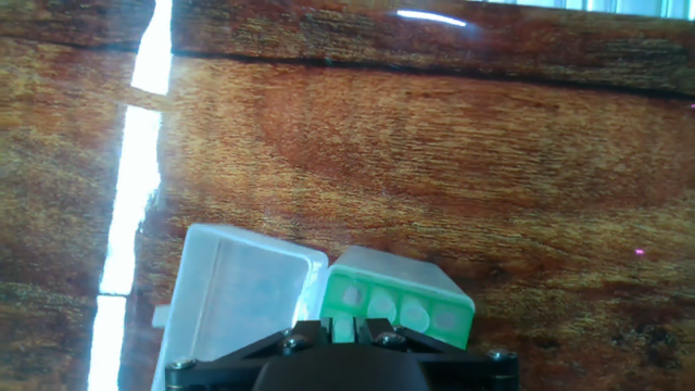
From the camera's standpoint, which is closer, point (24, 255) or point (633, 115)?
point (633, 115)

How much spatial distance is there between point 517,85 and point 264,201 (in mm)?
229

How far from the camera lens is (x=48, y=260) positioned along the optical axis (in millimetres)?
425

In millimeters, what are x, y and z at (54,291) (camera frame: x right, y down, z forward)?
(-256, 87, 426)

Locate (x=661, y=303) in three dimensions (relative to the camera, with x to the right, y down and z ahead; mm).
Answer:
(250, 90, 396)

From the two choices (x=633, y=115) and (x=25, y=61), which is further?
(x=25, y=61)

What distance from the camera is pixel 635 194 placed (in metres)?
0.395

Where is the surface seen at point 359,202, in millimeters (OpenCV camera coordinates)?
(8, 10, 409)

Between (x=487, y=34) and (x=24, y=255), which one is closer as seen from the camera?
(x=487, y=34)

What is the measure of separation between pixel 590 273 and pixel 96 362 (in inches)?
16.61

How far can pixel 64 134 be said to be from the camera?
422mm

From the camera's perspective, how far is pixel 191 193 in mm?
417

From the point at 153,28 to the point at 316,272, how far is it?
0.246 m

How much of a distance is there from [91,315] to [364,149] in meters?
0.274

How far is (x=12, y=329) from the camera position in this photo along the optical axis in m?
0.428

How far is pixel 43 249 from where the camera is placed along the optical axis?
0.425 m

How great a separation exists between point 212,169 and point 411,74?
18.5 cm

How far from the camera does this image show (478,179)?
1.321 feet

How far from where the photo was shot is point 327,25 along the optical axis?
407 millimetres

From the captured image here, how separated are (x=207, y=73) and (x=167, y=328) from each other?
21.9 centimetres

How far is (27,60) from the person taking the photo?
1.384ft
